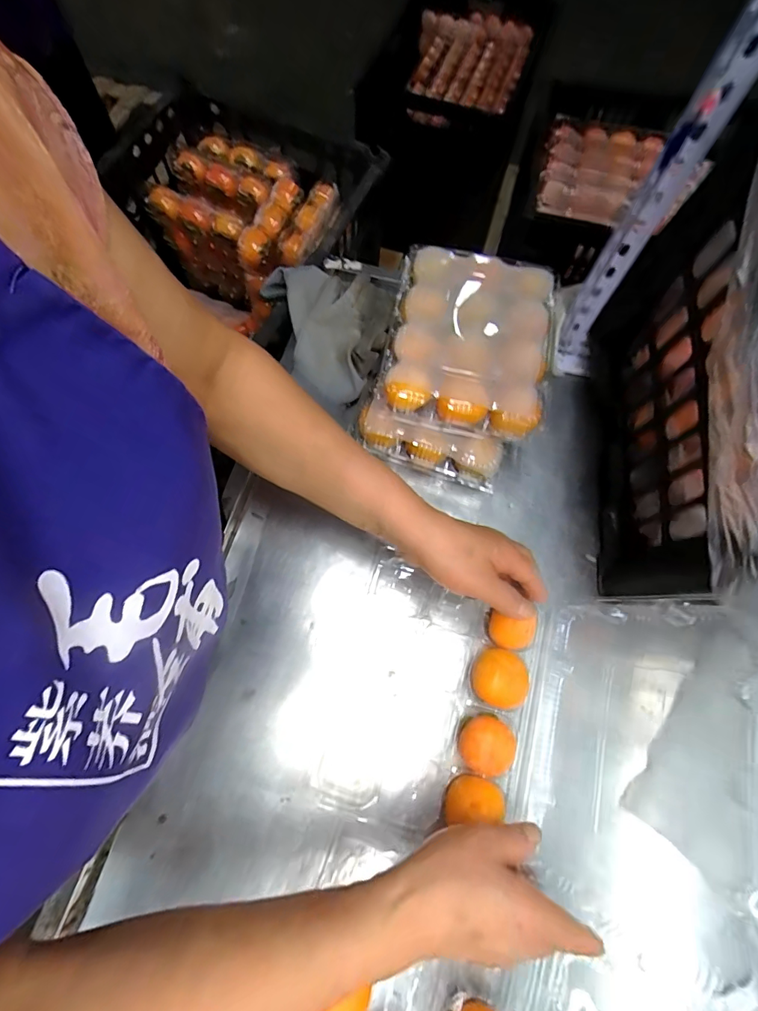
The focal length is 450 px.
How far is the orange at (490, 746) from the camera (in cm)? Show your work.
Edges: (486, 714), (486, 777)
Real span ≈ 5.5 cm
Span in the image = 777 − 714 = 63 px
Depth = focal length × real span ÷ span in the image = 450 × 5.5 ÷ 63 = 39.3 cm
